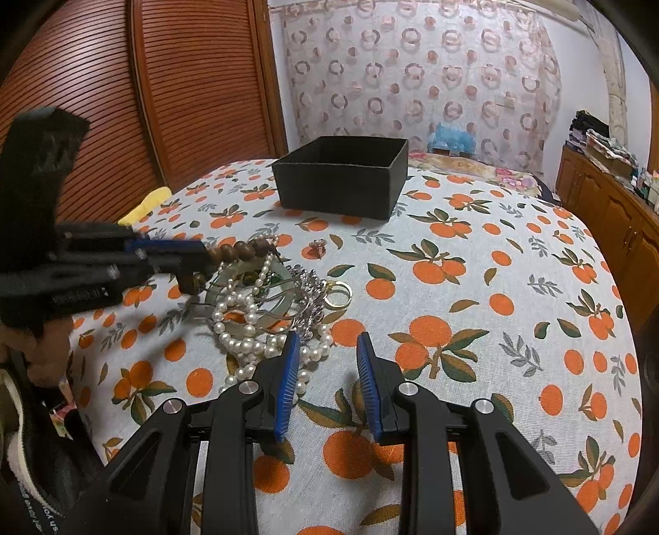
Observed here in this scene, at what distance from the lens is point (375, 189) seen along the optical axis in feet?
0.74

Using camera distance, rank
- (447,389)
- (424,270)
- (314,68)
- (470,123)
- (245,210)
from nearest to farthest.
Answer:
(447,389) → (424,270) → (245,210) → (470,123) → (314,68)

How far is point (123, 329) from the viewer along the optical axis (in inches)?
6.90

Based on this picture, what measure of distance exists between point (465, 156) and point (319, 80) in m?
1.37

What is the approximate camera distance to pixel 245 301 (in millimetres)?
173

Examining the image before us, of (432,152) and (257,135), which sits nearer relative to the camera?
(257,135)

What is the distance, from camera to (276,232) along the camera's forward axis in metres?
0.25

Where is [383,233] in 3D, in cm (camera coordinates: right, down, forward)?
(5.1, -4.1, 23.1)

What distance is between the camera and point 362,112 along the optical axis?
1.80m

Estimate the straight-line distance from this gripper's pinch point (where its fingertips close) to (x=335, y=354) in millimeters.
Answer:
20

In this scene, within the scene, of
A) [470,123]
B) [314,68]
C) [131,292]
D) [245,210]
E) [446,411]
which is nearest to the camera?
[446,411]

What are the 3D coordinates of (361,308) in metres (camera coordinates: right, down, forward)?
(0.022, 0.021, 0.170)

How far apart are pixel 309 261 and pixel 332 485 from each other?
16.7cm

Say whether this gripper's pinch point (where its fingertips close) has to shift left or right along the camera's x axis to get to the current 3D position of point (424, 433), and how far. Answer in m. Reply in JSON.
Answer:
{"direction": "right", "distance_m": 0.026}

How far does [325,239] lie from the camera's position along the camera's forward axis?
0.764 ft

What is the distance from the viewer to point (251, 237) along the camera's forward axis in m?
0.25

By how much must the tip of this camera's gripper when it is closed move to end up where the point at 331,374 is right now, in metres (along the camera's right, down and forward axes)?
(0.001, 0.019, 0.008)

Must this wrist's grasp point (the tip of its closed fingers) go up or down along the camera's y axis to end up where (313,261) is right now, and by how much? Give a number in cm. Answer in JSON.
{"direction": "up", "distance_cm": 5.0}

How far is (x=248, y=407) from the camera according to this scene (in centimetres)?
7.1

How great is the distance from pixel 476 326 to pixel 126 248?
23.8 centimetres

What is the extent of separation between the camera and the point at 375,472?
0.308ft

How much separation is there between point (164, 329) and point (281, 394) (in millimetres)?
151

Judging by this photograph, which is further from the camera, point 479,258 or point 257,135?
point 257,135

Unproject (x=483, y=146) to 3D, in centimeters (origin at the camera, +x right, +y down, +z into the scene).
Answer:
(124.0, -104.6, 154.3)

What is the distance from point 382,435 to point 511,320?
0.14 m

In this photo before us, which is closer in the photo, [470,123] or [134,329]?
[134,329]

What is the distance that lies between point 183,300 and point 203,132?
102.0cm
